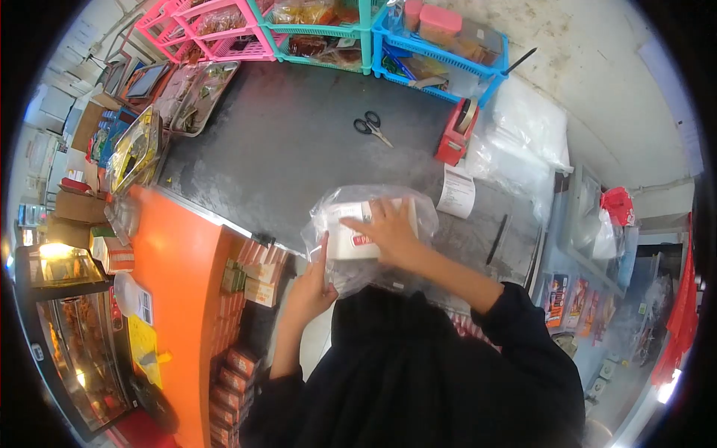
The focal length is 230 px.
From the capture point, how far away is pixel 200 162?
1.811 ft

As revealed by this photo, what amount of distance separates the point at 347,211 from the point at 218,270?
434 mm

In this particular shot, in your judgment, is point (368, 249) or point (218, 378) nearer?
point (368, 249)

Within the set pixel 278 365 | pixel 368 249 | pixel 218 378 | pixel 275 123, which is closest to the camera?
pixel 278 365

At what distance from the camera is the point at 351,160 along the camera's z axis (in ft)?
1.72

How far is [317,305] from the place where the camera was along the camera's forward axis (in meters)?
0.36

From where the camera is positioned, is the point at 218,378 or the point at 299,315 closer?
the point at 299,315

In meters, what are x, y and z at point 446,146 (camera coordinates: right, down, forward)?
(0.194, -0.187, 0.460)

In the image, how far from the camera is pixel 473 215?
0.50m

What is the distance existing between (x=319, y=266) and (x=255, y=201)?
0.974 feet

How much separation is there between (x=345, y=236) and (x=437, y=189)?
253 millimetres

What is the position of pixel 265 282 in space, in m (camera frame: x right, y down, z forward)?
(-0.465, 0.262, 1.059)

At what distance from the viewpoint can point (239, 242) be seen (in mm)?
677

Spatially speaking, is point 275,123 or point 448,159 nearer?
point 448,159

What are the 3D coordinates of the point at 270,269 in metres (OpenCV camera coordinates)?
(-0.425, 0.187, 1.036)

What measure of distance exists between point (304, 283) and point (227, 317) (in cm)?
90.9

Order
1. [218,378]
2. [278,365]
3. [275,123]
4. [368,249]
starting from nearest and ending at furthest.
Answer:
[278,365] → [368,249] → [275,123] → [218,378]

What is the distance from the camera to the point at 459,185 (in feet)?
1.57

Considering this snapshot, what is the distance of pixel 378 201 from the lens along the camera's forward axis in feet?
1.34

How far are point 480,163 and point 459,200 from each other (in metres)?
0.12

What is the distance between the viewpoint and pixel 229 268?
38.24 inches

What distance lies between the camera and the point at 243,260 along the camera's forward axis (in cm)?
77.4

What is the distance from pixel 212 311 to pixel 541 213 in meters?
0.99
